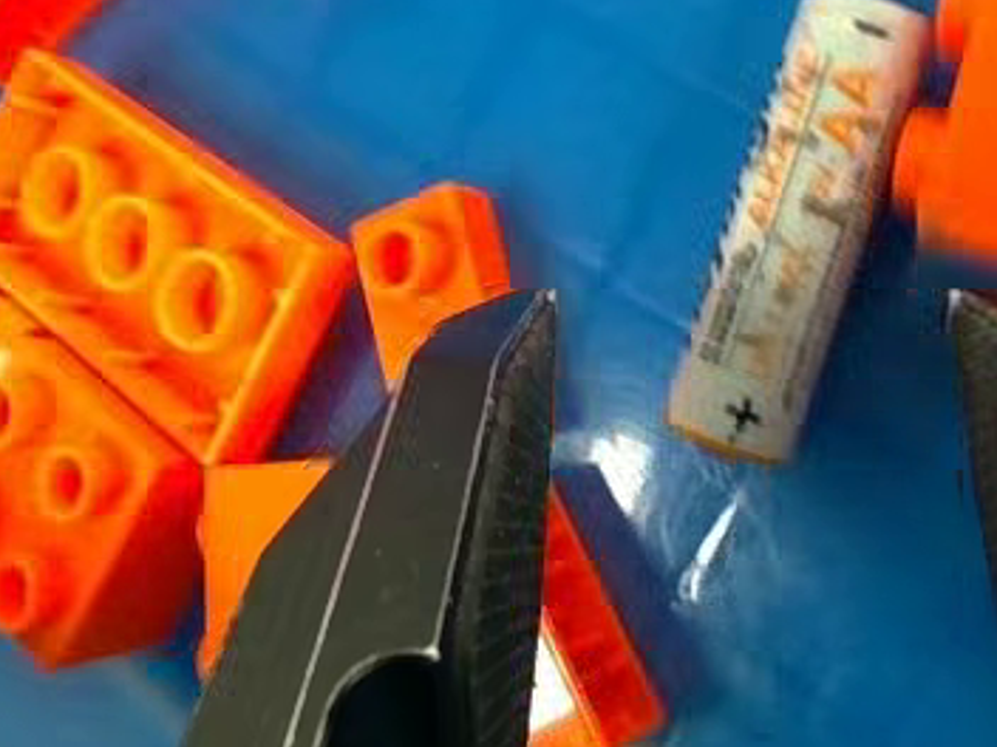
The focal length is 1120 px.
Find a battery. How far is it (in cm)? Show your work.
Position in the image: (800, 227)
Endpoints: (734, 204), (863, 247)
Apparent size = √((863 − 734)² + (247 − 204)²) = 136 px
Actual size ≈ 1.3 cm
Distance = focal length × actual size ÷ apparent size = 1120 × 1.3 ÷ 136 = 10.7 cm
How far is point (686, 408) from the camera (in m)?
0.111
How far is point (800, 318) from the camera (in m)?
0.108
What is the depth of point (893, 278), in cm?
11.5
